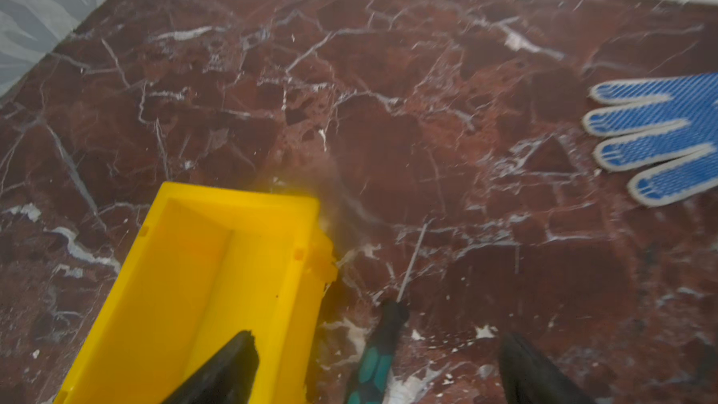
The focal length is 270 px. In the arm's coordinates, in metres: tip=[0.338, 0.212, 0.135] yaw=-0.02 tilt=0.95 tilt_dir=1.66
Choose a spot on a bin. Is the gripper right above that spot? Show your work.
Bin: at (199, 292)
Going straight down, the gripper lands at: (402, 342)
Error right in the image ≈ -0.170 m
Error up in the image ≈ 0.033 m
Image right, in the arm's axes = (cos(yaw), sin(yaw)) = (cos(-0.02), sin(-0.02)) = (1.000, -0.020)
Image up, in the arm's axes = (-sin(yaw), cos(yaw)) = (0.020, 1.000)
Move = error right * image right + error up * image up = -0.170 * (1.000, -0.020) + 0.033 * (0.020, 1.000) = (-0.169, 0.036) m
Goal = tip + move = (0.338, 0.212) + (-0.169, 0.036) = (0.169, 0.248) m
Distance to move = sqrt((-0.169)^2 + 0.036^2) = 0.173 m
Lined up (within 0.02 m)? 0.173 >= 0.02, so no
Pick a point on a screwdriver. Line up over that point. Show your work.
Screwdriver: at (370, 371)
Going straight down, the gripper lands at: (402, 342)
Error right in the image ≈ -0.020 m
Error up in the image ≈ -0.016 m
Image right, in the arm's axes = (cos(yaw), sin(yaw)) = (cos(-0.02), sin(-0.02)) = (1.000, -0.020)
Image up, in the arm's axes = (-sin(yaw), cos(yaw)) = (0.020, 1.000)
Move = error right * image right + error up * image up = -0.020 * (1.000, -0.020) + (-0.016) * (0.020, 1.000) = (-0.020, -0.016) m
Goal = tip + move = (0.338, 0.212) + (-0.020, -0.016) = (0.318, 0.196) m
Distance to move = sqrt((-0.020)^2 + (-0.016)^2) = 0.026 m
Lined up already (within 0.02 m)? 0.026 >= 0.02, so no
